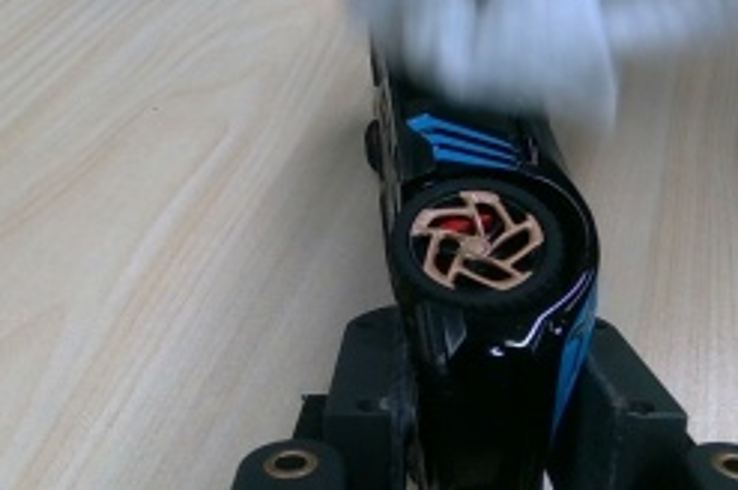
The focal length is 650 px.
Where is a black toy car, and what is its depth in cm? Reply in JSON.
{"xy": [491, 240], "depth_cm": 7.4}
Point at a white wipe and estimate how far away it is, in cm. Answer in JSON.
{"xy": [521, 46], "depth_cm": 9.4}
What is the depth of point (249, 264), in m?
0.162
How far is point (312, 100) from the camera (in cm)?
19.9
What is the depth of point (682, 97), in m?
0.206
